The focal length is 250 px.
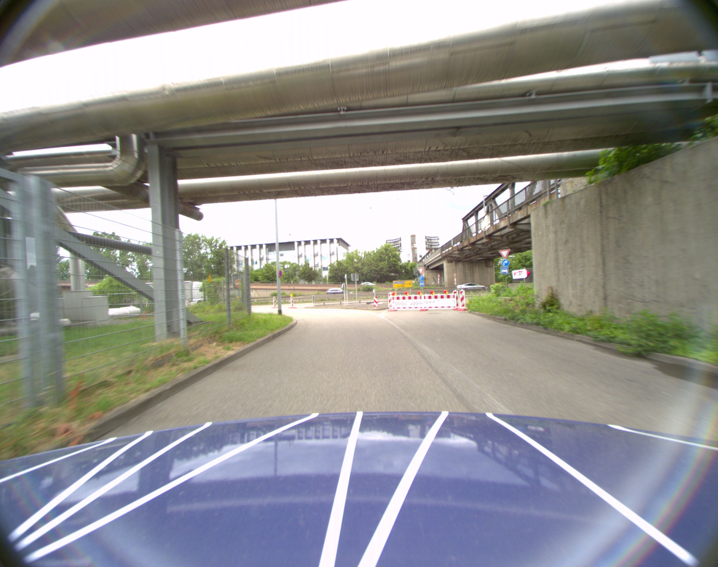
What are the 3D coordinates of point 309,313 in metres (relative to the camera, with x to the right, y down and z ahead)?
(-4.30, 2.30, 21.46)

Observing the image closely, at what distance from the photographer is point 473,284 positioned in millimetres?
44173

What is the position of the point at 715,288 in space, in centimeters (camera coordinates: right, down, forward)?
(666, 5, 473)

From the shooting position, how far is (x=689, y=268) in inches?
201

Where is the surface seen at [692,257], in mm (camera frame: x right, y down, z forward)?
(6649, -570, 5041)

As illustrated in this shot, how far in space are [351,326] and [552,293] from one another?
7.62 meters

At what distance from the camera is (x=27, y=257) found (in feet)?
8.63

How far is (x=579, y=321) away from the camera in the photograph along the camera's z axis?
7783 mm

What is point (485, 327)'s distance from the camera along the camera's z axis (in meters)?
9.73

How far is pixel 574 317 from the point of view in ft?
26.3

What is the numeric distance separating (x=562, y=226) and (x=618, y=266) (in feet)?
7.63

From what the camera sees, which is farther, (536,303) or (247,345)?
(536,303)

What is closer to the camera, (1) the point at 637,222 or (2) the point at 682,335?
(2) the point at 682,335

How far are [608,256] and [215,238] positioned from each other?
8455 cm

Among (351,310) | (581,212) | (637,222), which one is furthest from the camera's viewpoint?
(351,310)

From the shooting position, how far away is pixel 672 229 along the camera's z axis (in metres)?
5.33

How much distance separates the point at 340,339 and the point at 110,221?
5921mm

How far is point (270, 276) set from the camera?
67.6 m

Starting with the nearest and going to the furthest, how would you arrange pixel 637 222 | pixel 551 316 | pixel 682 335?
1. pixel 682 335
2. pixel 637 222
3. pixel 551 316

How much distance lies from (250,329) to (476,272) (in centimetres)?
4283

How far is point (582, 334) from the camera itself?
6344 millimetres

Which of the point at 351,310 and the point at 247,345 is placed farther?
the point at 351,310

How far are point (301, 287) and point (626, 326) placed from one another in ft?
178
